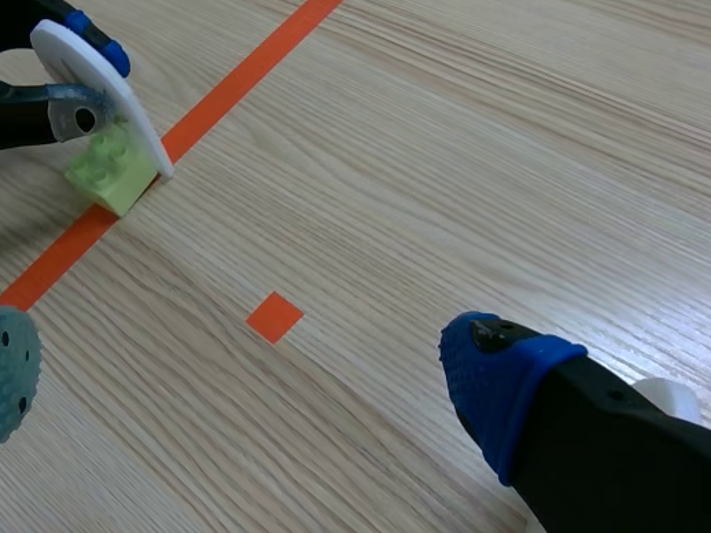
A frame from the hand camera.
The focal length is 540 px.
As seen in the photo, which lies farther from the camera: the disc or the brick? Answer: the brick
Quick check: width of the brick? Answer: 3.5 centimeters
